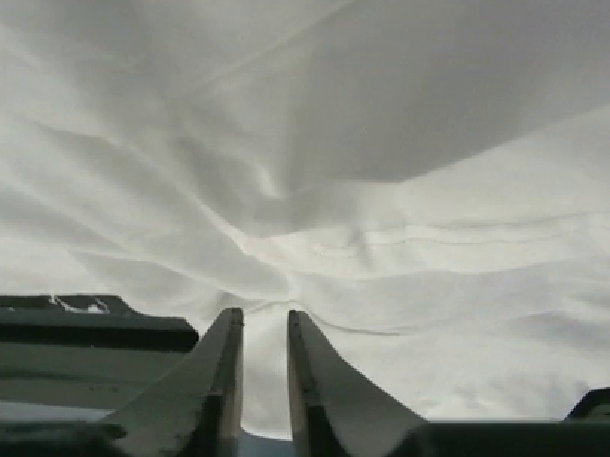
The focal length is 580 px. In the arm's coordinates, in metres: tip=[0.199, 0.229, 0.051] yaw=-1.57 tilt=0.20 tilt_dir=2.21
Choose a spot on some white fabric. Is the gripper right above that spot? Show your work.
White fabric: at (429, 116)
Where the gripper would land: (285, 201)
Error right in the picture ≈ 0.034 m
Error up in the picture ≈ 0.037 m
Picture right, in the arm's axes = (cos(yaw), sin(yaw)) = (cos(-1.57), sin(-1.57)) = (0.001, -1.000)
Picture up, in the arm's axes = (-sin(yaw), cos(yaw)) = (1.000, 0.001)
Move = error right × picture right + error up × picture up = 0.034 × (0.001, -1.000) + 0.037 × (1.000, 0.001) = (0.037, -0.034) m
New position = tip + move = (0.199, 0.229) + (0.037, -0.034) = (0.236, 0.195) m
Length of the move = √(0.037² + (-0.034)²) = 0.050 m
Lined up (within 0.02 m)? 0.050 ≥ 0.02, so no
